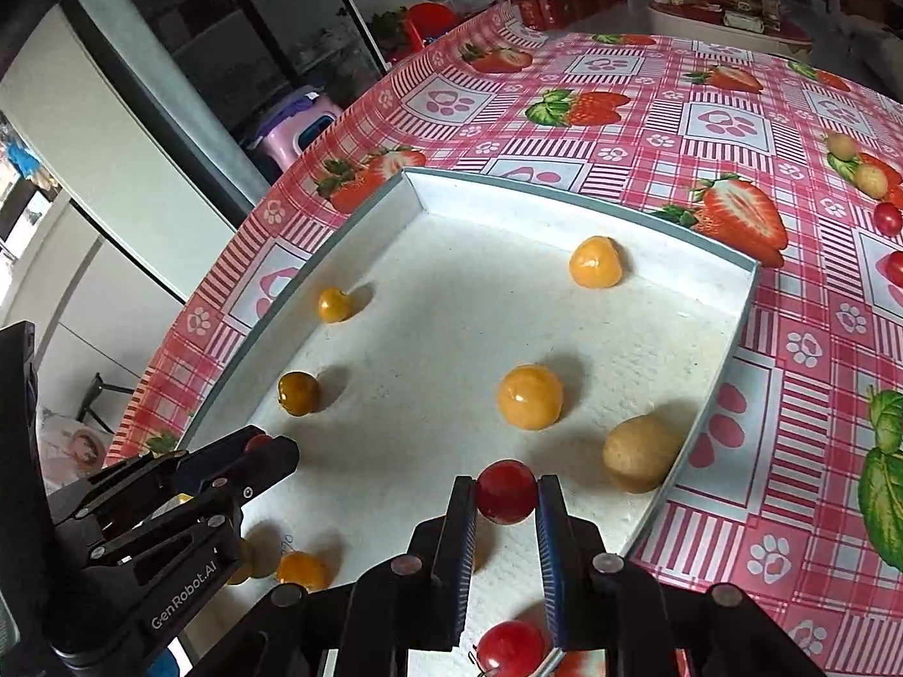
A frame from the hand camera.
- Which side is the shiny red cherry tomato @ (x=507, y=489) on compared to the pink strawberry-print cloth @ (x=762, y=512) in the image, right or left? Format: JSON
- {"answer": "left"}
- Getting the pink strawberry-print cloth @ (x=762, y=512) to the glossy orange fruit @ (x=529, y=395) means moving it which way on screen, right or left? Format: JSON
- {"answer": "left"}
- Does the glossy orange fruit @ (x=529, y=395) have a width larger than 1.1 centimetres? Format: JSON
- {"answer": true}
- If we moved the tan round fruit @ (x=640, y=451) instead of the camera, which way sideways would it need to go to be horizontally centred in the photo? Format: JSON
- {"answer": "left"}
- Down or up: in the picture, where is the glossy orange fruit @ (x=529, y=395) compared with the pink strawberry-print cloth @ (x=762, y=512)? Format: JSON
- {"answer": "up"}
